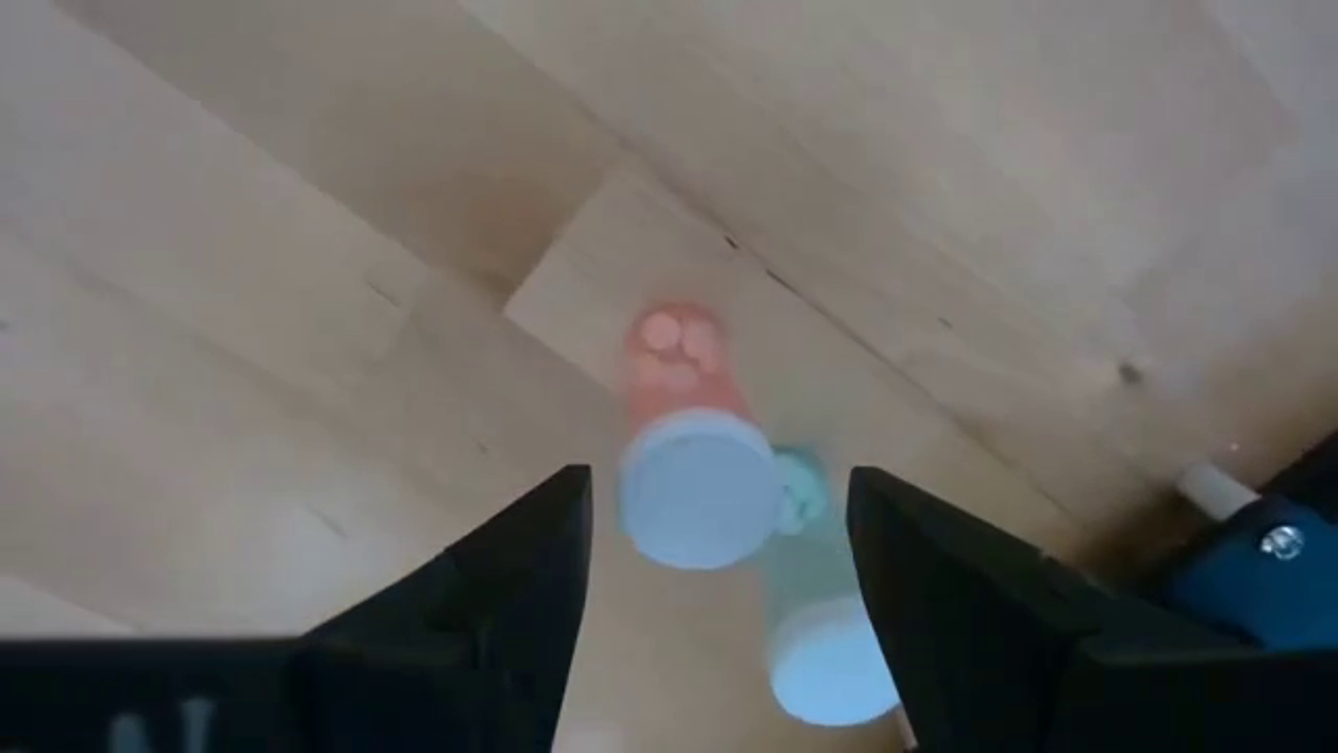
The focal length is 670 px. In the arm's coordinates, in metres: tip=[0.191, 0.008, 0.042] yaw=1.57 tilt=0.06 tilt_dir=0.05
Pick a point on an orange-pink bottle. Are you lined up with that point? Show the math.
Orange-pink bottle: at (699, 484)
Where the gripper would land: (734, 484)
Offset right in the image ≈ -0.006 m
Offset up in the image ≈ 0.002 m
Image right, in the arm's axes = (cos(yaw), sin(yaw)) = (cos(1.57), sin(1.57)) = (0.001, 1.000)
Image up, in the arm's axes = (-sin(yaw), cos(yaw)) = (-1.000, 0.001)
Move = offset right * image right + offset up * image up = -0.006 * (0.001, 1.000) + 0.002 * (-1.000, 0.001) = (-0.002, -0.006) m
Target = tip + move = (0.191, 0.008) + (-0.002, -0.006) = (0.189, 0.002) m
Distance to move = sqrt((-0.002)^2 + (-0.006)^2) = 0.006 m
Lined up (within 0.02 m)? 0.006 < 0.02, so yes
